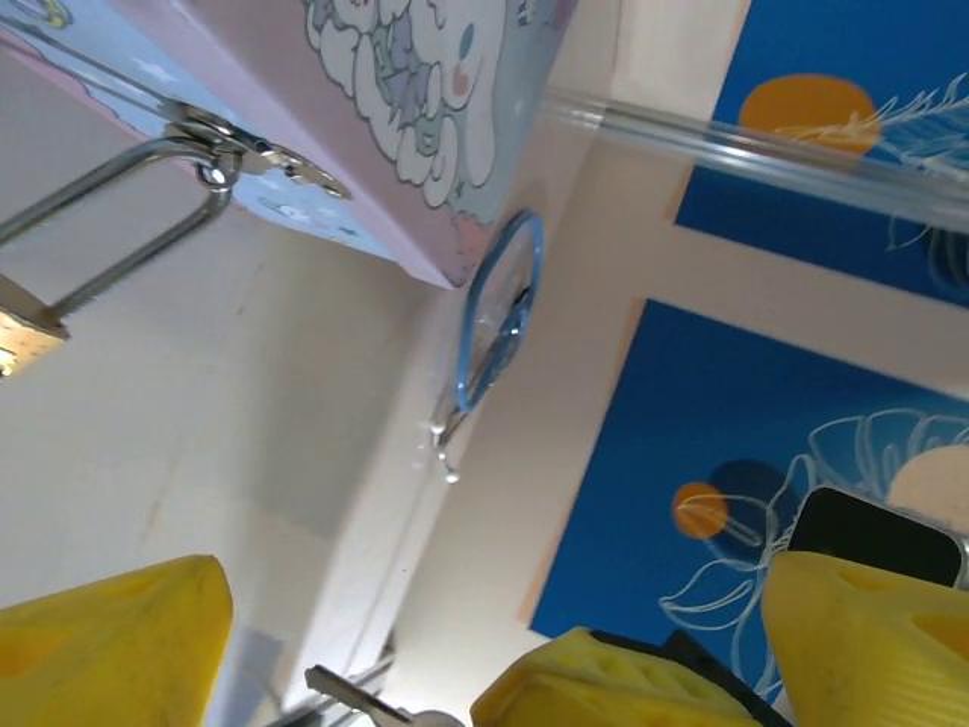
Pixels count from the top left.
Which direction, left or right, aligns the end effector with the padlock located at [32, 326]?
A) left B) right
A
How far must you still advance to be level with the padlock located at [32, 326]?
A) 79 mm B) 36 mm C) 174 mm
B
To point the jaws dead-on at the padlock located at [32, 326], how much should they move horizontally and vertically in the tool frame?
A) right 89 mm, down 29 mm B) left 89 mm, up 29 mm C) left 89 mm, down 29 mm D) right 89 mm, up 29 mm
B
